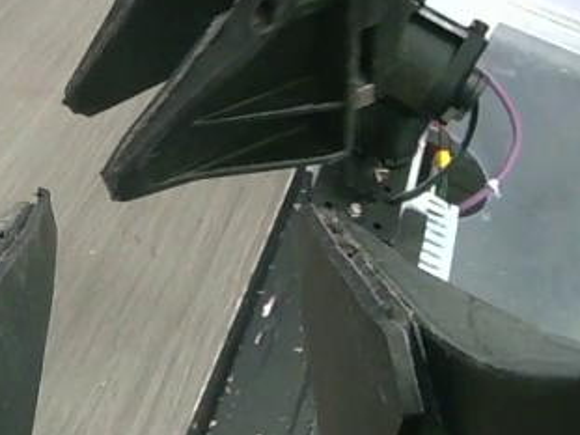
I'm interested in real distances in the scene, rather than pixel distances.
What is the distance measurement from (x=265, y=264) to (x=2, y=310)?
1.425 ft

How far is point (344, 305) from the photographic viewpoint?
113 mm

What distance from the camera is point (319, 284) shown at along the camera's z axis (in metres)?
0.13

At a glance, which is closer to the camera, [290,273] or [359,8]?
[359,8]

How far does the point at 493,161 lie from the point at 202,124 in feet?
1.60

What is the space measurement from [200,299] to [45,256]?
1.211ft

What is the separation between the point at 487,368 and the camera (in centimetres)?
6.9

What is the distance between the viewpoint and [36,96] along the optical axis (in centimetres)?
55.4

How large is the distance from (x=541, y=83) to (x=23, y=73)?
1.655 feet

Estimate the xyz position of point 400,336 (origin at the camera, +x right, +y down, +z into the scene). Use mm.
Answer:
(12, 13, 88)

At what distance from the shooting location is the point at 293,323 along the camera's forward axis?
513 mm

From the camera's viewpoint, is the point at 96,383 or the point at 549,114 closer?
the point at 96,383

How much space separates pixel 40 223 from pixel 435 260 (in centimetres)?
48.1

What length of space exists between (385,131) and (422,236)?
86 millimetres

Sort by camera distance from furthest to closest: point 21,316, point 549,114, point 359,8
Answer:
point 549,114 > point 359,8 > point 21,316

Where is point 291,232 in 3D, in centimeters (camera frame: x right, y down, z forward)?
(0.0, 1.0, 55.8)

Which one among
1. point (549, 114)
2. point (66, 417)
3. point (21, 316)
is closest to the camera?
point (21, 316)

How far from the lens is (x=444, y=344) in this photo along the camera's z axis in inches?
3.18

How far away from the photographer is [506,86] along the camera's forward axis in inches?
28.98

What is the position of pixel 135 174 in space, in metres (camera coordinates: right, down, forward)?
(-0.049, -0.013, 0.227)

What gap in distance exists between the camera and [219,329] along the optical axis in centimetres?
49.5

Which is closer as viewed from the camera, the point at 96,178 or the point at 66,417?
the point at 66,417

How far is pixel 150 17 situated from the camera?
0.25 metres
